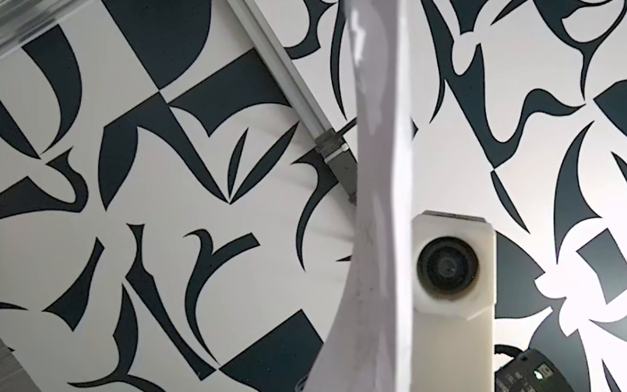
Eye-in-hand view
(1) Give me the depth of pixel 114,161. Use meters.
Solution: 0.745 m
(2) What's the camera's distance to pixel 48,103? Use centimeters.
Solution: 75.0 cm
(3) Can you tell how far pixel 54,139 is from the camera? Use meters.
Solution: 0.747 m
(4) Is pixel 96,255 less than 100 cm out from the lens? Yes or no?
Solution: yes
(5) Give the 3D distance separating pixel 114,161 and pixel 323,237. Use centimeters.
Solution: 28.9 cm
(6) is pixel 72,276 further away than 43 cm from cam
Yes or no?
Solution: yes
